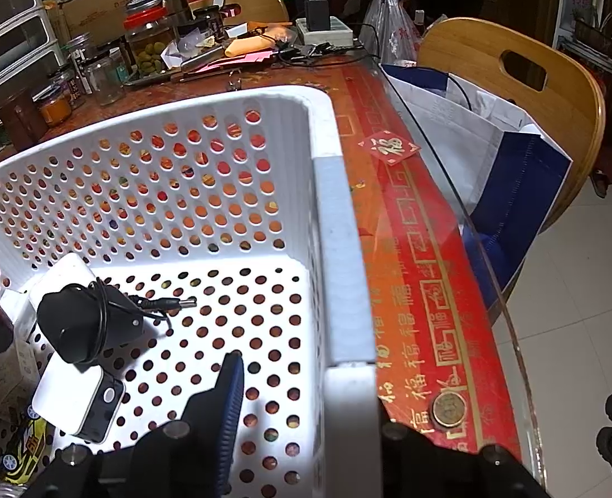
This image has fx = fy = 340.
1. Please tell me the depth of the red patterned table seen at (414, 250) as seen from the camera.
Close to 251 mm.
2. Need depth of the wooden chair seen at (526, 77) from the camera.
Around 451 mm.
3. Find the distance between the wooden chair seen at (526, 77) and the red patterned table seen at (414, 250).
~470 mm
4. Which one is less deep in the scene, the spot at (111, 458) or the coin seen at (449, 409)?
The spot at (111, 458) is closer to the camera.
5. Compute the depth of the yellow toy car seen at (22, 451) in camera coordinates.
About 138 mm.
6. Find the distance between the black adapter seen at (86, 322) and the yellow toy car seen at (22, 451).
Estimated: 116 mm.
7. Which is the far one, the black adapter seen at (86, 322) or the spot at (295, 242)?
The spot at (295, 242) is further away.
